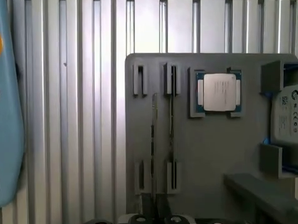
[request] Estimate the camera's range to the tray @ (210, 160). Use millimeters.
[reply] The estimated depth of the tray @ (210, 160) from the camera is 298 millimeters.
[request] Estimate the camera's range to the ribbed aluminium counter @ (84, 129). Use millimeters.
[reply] The estimated depth of the ribbed aluminium counter @ (84, 129) from the camera is 290 millimeters.
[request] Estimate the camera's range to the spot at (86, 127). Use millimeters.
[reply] The estimated depth of the spot at (86, 127) from the camera is 290 millimeters.
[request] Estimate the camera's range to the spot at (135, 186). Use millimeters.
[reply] The estimated depth of the spot at (135, 186) from the camera is 272 millimeters.
